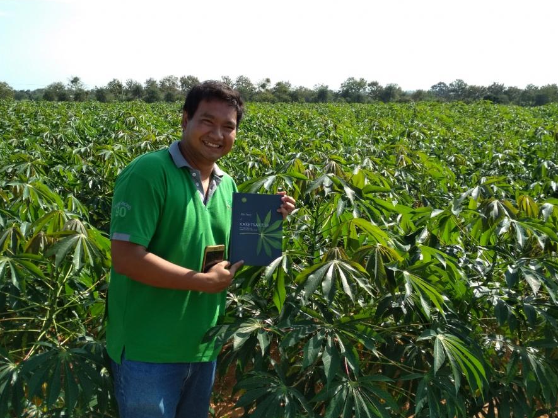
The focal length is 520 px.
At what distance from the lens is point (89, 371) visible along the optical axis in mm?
1378

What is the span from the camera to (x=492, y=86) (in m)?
54.7

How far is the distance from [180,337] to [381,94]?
43.5 metres

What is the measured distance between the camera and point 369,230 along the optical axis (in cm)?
159

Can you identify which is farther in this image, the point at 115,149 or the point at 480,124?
the point at 480,124

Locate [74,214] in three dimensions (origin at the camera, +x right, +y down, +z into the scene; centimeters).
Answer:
(-79, 2, 197)

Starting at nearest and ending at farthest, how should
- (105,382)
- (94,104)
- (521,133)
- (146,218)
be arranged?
(146,218)
(105,382)
(521,133)
(94,104)

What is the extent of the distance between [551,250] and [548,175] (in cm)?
200

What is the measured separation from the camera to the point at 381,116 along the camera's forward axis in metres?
14.4

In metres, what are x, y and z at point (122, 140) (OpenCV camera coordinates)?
(-1.58, -0.69, 5.16)

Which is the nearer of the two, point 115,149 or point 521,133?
point 115,149

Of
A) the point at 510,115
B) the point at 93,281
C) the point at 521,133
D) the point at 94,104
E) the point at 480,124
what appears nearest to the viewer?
the point at 93,281

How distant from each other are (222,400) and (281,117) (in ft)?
29.7

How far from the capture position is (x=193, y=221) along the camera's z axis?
1.40 metres

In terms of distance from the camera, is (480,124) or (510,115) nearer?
(480,124)

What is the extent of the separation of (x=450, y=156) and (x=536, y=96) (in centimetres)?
4398

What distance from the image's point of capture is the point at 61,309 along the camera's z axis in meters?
1.52

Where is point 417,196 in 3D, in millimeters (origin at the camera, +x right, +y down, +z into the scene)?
(867, -76, 3296)

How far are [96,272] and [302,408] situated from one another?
2.48 ft

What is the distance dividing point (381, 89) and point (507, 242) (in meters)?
44.0

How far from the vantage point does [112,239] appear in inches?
50.9

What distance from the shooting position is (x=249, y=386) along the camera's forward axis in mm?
1392

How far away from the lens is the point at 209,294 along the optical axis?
4.87 ft
